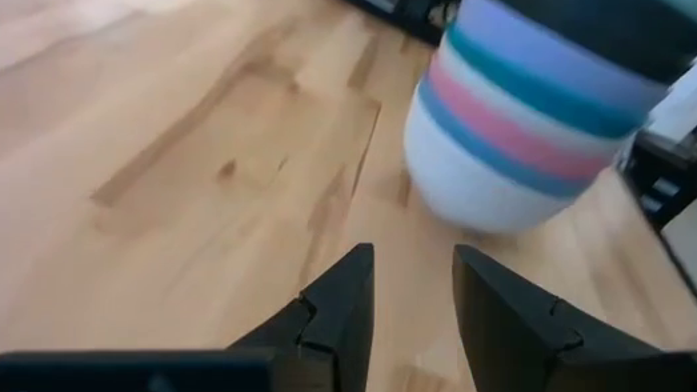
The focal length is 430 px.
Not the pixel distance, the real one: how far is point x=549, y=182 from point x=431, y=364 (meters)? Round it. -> Approximately 0.16 meters
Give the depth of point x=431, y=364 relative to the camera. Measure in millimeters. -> Approximately 221 millimeters
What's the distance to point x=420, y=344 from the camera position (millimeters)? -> Approximately 227 millimeters
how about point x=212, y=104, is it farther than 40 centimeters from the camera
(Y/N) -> N
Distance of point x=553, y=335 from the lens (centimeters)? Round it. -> Approximately 6 centimeters
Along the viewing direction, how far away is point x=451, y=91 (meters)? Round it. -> Approximately 0.30 meters
